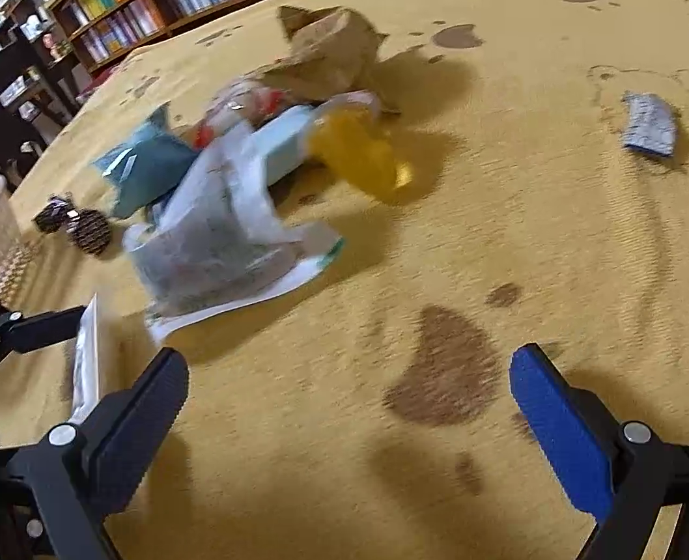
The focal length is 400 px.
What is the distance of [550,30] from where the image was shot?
0.220 m

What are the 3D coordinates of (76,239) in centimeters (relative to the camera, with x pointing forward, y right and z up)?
(23.1, -18.5, 2.3)

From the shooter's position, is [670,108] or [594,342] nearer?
[594,342]

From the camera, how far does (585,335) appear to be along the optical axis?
0.121 m

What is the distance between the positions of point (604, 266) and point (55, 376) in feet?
0.963

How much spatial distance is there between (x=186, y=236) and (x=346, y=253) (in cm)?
7.1

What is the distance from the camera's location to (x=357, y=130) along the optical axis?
174 millimetres

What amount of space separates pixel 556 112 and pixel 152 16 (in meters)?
2.088

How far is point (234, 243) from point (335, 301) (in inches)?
2.01

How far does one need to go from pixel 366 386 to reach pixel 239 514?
0.070m

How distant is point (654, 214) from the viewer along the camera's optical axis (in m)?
0.130

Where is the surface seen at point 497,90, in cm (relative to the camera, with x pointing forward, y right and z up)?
(20.1, 9.0, 10.8)

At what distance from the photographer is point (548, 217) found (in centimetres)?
15.0

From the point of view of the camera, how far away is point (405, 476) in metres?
0.119

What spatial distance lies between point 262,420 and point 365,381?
0.043 meters

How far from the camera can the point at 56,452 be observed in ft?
0.199

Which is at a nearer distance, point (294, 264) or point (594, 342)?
point (594, 342)

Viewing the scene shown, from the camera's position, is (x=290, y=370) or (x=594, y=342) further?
(x=290, y=370)

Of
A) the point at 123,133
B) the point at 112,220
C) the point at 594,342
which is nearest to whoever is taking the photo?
the point at 594,342

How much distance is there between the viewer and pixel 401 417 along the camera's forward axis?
131 mm

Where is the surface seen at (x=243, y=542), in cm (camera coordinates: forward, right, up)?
(12.1, -3.6, -9.8)

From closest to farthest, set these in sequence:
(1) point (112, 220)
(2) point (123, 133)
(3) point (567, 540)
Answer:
1. (3) point (567, 540)
2. (1) point (112, 220)
3. (2) point (123, 133)

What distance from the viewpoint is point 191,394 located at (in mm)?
162
